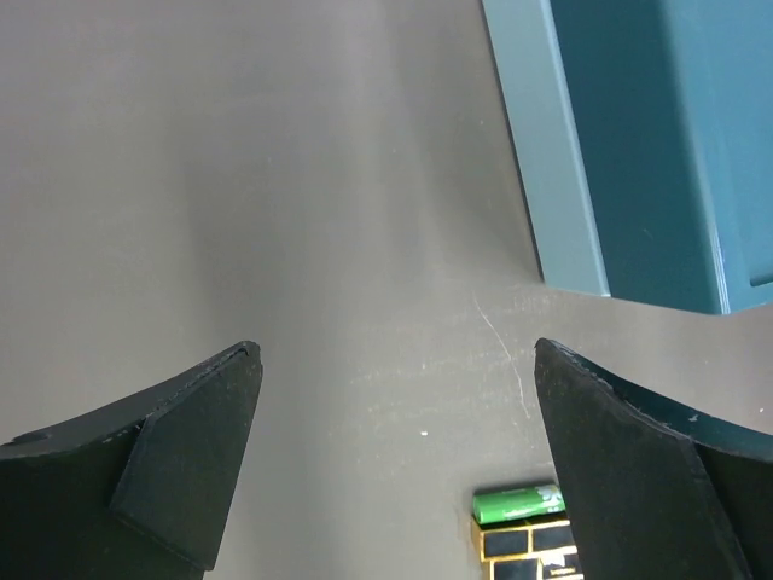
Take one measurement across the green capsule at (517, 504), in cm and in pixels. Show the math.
Actual size: about 2.0 cm
Edge pixels: (515, 489), (520, 518)
Size in the image = sqrt((520 - 515)^2 + (518 - 489)^2) = 29 px
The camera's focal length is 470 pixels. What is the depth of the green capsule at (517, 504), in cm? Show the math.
Distance from the camera = focal length * actual size / size in the image = 470 * 2.0 / 29 = 32.4 cm
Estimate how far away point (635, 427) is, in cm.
8.5
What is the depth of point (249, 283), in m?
0.320
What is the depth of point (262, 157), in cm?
31.5
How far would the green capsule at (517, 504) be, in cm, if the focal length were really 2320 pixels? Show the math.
Distance from the camera = focal length * actual size / size in the image = 2320 * 2.0 / 29 = 160.0 cm
